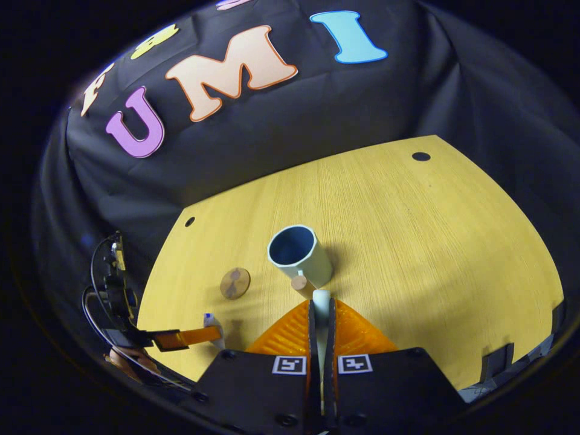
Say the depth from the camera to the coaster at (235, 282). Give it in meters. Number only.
0.383
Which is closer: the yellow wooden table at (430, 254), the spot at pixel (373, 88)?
yellow wooden table at (430, 254)
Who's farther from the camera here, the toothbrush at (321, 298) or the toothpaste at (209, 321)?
toothpaste
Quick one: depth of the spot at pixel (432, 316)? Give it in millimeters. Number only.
175
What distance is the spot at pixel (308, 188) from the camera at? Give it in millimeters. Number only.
516
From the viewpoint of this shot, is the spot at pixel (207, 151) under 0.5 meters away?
No.
